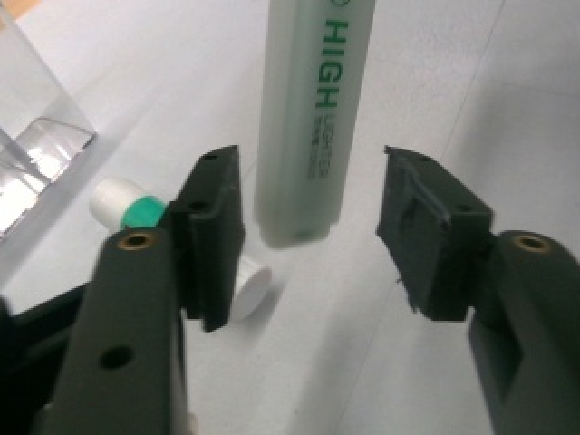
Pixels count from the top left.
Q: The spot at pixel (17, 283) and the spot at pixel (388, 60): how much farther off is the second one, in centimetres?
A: 5.3
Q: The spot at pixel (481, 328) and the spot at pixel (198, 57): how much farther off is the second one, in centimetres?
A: 19.8
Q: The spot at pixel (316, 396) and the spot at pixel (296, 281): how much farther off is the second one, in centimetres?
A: 2.7
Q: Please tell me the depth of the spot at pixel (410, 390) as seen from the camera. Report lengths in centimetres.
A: 14.7
